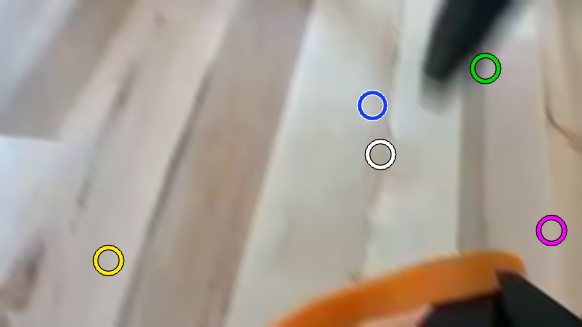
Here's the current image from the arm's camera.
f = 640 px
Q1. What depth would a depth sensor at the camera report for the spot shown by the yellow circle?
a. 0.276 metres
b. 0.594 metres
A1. a

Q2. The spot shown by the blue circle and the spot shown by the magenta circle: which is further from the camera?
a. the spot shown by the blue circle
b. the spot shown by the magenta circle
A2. a

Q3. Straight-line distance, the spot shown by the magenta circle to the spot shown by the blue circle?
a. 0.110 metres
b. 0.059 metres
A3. a

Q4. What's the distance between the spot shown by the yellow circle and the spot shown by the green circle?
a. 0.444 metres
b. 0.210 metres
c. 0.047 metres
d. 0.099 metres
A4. b

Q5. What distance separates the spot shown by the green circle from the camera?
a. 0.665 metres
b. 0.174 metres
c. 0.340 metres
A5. c

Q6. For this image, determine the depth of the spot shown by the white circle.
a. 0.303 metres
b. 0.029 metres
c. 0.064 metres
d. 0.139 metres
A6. a

